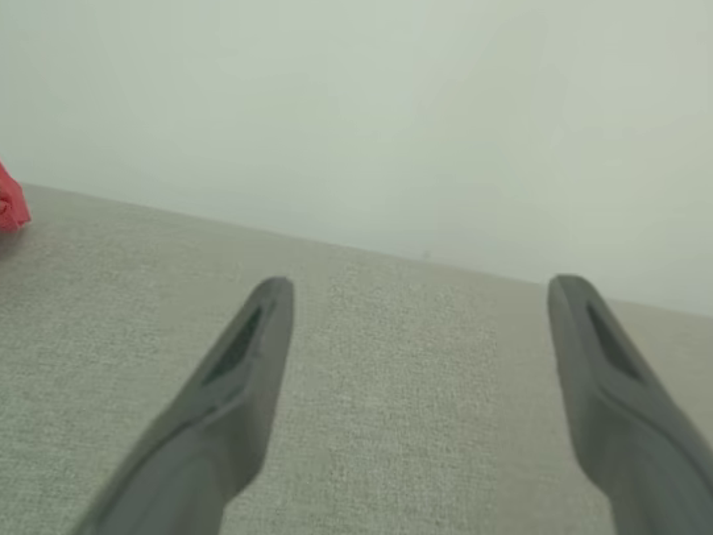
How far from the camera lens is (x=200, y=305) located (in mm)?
356

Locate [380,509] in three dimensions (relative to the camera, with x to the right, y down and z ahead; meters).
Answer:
(0.009, 0.094, 0.257)

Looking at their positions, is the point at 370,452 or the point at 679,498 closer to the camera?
the point at 679,498

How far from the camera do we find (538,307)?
1.485ft

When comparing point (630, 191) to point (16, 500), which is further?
point (630, 191)

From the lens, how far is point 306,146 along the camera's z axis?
615 mm

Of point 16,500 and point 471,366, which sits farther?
point 471,366

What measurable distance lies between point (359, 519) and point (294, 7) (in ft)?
1.477

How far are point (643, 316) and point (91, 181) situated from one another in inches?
19.94

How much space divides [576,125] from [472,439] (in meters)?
0.410

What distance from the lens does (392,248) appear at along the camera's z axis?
0.664 m

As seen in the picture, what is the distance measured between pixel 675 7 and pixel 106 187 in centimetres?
56.1

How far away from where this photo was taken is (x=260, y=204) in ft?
2.101

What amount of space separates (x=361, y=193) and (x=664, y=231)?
0.326 meters

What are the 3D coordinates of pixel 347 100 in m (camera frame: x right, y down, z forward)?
(-0.009, -0.156, 0.596)

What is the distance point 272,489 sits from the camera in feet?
0.840

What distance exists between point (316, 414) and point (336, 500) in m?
0.047

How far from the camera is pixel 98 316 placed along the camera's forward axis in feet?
1.073

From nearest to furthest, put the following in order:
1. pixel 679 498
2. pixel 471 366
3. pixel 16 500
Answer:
pixel 679 498
pixel 16 500
pixel 471 366

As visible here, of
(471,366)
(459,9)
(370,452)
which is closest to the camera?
(370,452)

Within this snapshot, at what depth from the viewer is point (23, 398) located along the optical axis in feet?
0.894

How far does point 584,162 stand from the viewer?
627 millimetres

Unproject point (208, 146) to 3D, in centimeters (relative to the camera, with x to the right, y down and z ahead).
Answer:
(-13.9, -11.4, 61.4)
